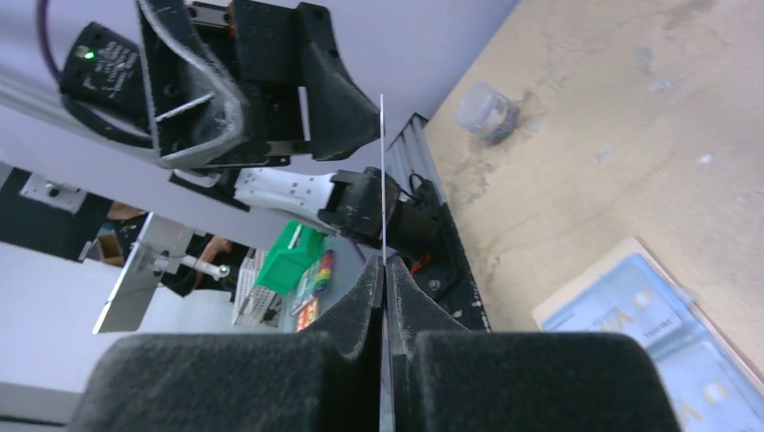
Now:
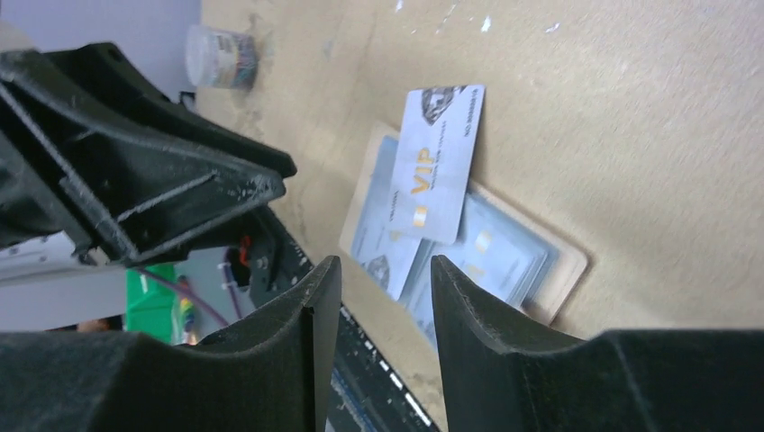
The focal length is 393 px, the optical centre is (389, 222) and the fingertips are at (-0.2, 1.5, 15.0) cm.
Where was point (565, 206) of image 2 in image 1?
out of view
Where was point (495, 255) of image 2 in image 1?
[724, 411]
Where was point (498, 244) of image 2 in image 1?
[733, 404]
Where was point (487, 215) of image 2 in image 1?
[730, 373]
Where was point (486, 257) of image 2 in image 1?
[714, 410]
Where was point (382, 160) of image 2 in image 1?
[624, 270]
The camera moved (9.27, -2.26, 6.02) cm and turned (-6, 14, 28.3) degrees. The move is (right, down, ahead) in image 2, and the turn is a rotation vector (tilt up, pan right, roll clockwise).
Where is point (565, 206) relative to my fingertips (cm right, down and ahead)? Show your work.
Match in image 1: out of view, so can't triangulate
Estimated depth: about 17.6 cm
Right of the camera = (x - centre x) * depth / focal length = (565 - 389) * 17.6 / 393 = 7.9 cm
Down from the camera = (y - centre y) * depth / focal length = (206 - 222) * 17.6 / 393 = -0.7 cm
From the fingertips = (right, down, depth) - fingertips = (7.9, -0.7, 17.6) - (-0.2, 1.5, 15.0) = (8.1, -2.2, 2.6) cm
Is that point where the fingertips would close? no
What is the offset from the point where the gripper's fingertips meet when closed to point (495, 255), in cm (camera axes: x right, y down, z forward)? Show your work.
Match in image 1: (724, 411)
Lens distortion: small
With the camera's turn undone = (724, 411) rotated by (6, -14, -28.3) degrees = (611, 213)
Parallax in x = 611 - 495 = 116 px
Pixels from centre = 611 - 389 = 222 px
Depth = (focal length * move right - pixels from centre * move ahead) / parallax = (393 * 9.27 - 222 * 6.02) / 116 = (3643.11 - 1336.44) / 116 = 2306.67 / 116 = 19.9 cm
Right of the camera = (x - centre x) * depth / focal length = (495 - 389) * 19.9 / 393 = 5.4 cm
Down from the camera = (y - centre y) * depth / focal length = (255 - 222) * 19.9 / 393 = 1.7 cm
From the fingertips = (right, down, depth) - fingertips = (5.4, 1.7, 19.9) - (-0.2, 1.5, 15.0) = (5.6, 0.2, 4.9) cm
Is that point where the fingertips would close? no
